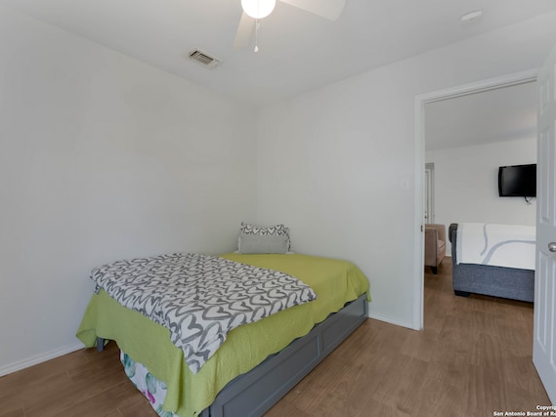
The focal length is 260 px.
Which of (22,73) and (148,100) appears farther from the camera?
(148,100)

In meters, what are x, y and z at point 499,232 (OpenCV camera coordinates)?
(2.49, 0.28, 3.05)

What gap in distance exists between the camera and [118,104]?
2169 millimetres

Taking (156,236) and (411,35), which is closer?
(411,35)

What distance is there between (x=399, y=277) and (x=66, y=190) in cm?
292

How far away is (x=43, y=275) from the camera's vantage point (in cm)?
179

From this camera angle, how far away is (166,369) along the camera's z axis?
4.05ft

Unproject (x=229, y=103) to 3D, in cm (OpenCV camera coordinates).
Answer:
(-61, -130, 317)

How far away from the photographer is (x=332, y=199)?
113 inches

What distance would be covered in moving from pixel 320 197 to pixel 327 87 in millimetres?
1210

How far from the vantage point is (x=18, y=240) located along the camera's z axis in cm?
169

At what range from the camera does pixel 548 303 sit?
63.2 inches

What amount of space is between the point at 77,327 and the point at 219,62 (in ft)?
8.39

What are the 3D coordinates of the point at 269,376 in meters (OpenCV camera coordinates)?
(-0.05, 0.94, 1.44)

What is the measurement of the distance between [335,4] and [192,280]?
1.94 m

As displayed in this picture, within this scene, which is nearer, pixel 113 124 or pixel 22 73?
pixel 22 73

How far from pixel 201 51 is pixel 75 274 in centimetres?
210

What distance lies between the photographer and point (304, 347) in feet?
5.58

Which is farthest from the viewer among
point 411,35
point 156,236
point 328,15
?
point 156,236

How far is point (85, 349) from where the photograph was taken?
197 centimetres

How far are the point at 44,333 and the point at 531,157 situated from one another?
7.62m

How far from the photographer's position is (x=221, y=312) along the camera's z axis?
1.24m

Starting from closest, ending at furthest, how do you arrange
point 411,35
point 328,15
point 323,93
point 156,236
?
point 328,15, point 411,35, point 156,236, point 323,93
